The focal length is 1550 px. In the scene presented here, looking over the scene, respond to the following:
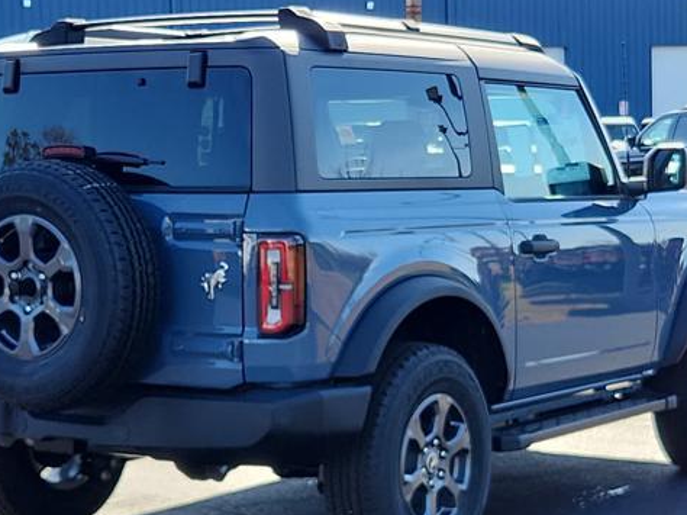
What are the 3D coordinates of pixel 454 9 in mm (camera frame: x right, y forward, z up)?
(3198, 44923, 7149)

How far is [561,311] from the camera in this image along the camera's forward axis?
6.56 m

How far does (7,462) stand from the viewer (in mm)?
6282

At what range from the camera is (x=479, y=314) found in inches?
240

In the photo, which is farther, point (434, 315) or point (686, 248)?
point (686, 248)

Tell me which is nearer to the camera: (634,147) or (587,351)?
(587,351)

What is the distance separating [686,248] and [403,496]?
249cm

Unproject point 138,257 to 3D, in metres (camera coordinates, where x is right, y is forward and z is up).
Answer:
(-0.68, 5.16, 0.00)

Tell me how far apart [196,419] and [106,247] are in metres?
0.65

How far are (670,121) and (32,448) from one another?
62.7 feet

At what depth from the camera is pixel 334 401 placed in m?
5.23

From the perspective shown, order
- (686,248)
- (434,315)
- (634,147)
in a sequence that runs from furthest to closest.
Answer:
(634,147) → (686,248) → (434,315)

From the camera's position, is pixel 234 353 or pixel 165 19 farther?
pixel 165 19

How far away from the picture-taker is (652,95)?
4747cm

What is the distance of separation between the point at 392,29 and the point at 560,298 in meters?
1.35

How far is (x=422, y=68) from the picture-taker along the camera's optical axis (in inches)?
240

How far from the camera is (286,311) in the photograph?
5203 millimetres

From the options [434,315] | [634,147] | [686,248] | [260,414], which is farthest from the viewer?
[634,147]

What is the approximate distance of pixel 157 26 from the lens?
6.25 metres

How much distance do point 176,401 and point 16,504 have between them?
1445mm

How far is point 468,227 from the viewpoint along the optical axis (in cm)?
601

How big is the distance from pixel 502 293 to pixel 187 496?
1.94 meters

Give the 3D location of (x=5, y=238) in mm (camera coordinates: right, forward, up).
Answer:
(-1168, 5343, 65)
